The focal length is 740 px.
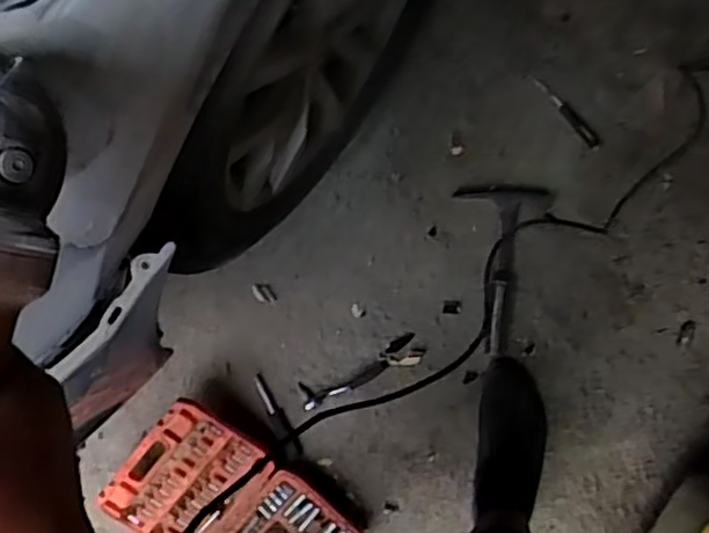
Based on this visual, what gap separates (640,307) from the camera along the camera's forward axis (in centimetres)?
116.6

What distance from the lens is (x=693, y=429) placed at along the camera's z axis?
116.3 centimetres

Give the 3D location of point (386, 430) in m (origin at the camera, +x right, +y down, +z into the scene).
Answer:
(0.053, 0.273, 1.235)

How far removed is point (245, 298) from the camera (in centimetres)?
123.2

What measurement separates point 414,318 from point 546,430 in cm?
27.9

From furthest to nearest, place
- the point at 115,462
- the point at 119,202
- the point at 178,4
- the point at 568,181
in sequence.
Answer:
the point at 115,462 → the point at 568,181 → the point at 119,202 → the point at 178,4

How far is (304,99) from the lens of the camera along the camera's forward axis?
3.028ft

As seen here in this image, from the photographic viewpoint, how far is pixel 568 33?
1138 mm

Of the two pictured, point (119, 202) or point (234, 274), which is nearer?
point (119, 202)

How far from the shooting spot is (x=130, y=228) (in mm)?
569

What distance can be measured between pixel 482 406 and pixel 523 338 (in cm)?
12.8

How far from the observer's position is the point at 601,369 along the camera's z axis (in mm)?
1190

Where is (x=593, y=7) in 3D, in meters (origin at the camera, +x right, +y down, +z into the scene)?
(0.365, -0.395, 1.132)

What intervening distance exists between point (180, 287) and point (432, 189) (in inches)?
17.82

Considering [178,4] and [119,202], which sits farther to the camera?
[119,202]

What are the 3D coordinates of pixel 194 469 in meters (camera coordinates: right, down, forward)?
(-0.258, 0.327, 1.192)

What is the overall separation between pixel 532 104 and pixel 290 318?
51.5 cm

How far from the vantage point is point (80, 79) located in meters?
0.432

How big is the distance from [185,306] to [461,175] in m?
0.507

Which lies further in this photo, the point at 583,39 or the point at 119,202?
the point at 583,39

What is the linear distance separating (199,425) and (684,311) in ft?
2.544

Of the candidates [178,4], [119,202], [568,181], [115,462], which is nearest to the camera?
[178,4]

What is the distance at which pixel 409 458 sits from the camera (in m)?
1.236
